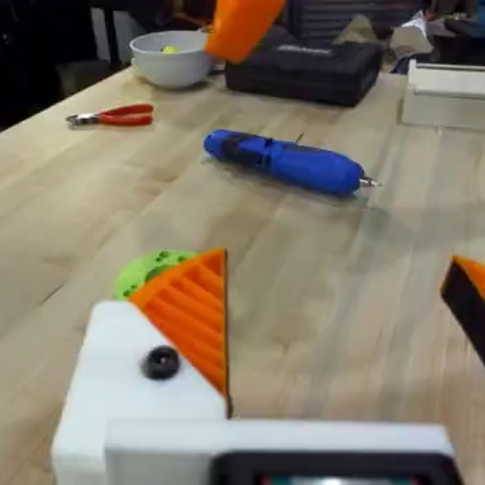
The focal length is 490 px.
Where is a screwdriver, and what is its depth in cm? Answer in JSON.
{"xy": [318, 169], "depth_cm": 53.8}
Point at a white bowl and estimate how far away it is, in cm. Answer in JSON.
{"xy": [177, 69], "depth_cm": 82.1}
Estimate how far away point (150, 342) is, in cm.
14.0
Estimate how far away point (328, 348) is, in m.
0.376
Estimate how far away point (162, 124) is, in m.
0.745
